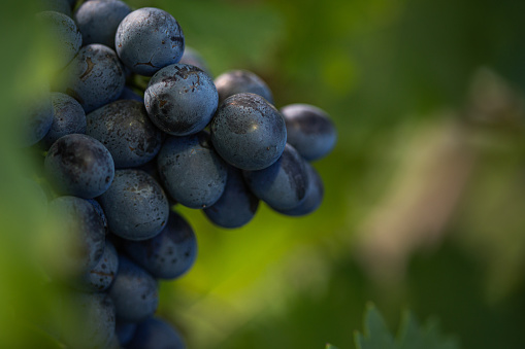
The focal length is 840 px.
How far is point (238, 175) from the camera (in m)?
0.20
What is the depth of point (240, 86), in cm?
20.0
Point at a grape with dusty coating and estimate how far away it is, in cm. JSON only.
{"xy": [249, 132], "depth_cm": 17.7}
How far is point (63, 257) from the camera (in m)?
0.16
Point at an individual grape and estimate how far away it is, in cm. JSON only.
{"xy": [78, 234], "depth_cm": 16.6}
